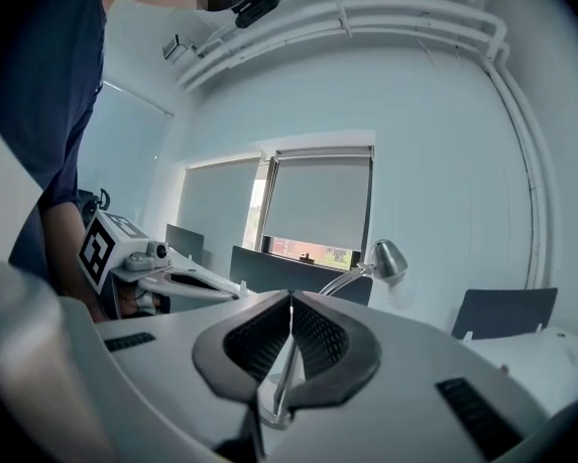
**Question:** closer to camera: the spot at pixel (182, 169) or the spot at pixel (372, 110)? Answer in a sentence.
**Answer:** Depth-wise, of the spot at pixel (182, 169) and the spot at pixel (372, 110), the nearer is the spot at pixel (372, 110).

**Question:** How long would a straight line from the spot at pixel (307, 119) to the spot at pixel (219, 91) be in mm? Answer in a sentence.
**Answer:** Taking depth into account, the spot at pixel (307, 119) and the spot at pixel (219, 91) are 1563 mm apart.

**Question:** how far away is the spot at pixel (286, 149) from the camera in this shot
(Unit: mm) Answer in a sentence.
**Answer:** The photo places the spot at pixel (286, 149) at a depth of 1079 mm.

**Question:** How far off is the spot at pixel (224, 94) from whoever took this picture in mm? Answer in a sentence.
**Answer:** The scene depth at the spot at pixel (224, 94) is 1331 mm.

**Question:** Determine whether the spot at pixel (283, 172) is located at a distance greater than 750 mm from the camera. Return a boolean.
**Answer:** true

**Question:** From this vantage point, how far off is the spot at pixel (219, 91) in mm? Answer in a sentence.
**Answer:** From where the picture was taken, the spot at pixel (219, 91) is about 1406 mm away.

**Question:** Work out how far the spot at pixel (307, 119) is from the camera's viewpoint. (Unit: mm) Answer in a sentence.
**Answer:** The spot at pixel (307, 119) has a depth from the camera of 852 mm.

